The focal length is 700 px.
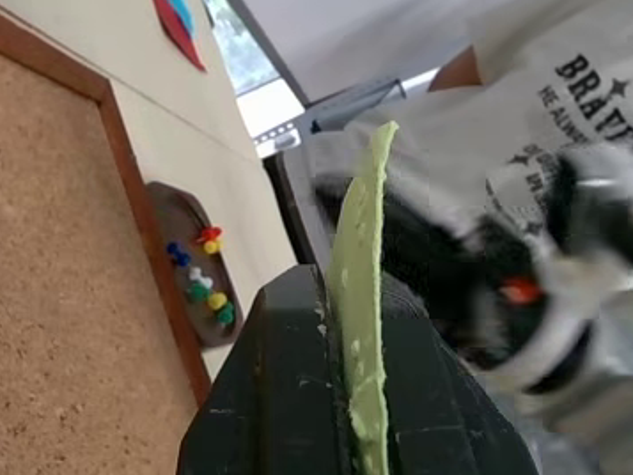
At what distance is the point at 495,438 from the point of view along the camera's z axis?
0.066 meters

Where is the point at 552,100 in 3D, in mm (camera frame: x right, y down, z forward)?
(293, -173, 901)

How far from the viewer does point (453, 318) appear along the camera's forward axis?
309mm

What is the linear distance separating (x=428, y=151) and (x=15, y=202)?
2.449 ft

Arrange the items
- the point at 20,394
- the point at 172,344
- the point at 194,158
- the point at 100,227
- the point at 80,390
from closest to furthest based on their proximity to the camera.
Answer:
the point at 20,394
the point at 80,390
the point at 100,227
the point at 172,344
the point at 194,158

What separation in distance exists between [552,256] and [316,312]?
0.800 ft

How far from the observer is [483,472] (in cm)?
6.3

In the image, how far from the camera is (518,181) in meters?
0.891

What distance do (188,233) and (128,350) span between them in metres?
0.128

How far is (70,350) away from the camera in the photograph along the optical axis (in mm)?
211

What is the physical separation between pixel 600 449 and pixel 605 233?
0.459ft

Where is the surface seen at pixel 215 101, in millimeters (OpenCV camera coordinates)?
(-89, -118, 605)

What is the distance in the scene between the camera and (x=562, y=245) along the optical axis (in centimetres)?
27.7

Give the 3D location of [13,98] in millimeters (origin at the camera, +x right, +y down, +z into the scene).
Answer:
(-106, -49, 234)

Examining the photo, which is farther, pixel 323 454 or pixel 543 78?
pixel 543 78

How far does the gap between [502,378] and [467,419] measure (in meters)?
0.263

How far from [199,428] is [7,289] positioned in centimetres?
14.5

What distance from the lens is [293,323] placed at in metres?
0.075

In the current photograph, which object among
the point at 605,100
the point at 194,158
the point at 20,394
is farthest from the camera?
the point at 605,100

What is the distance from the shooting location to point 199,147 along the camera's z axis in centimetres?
48.9

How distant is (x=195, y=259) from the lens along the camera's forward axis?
364mm

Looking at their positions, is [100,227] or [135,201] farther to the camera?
[135,201]

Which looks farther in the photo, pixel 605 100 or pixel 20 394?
pixel 605 100
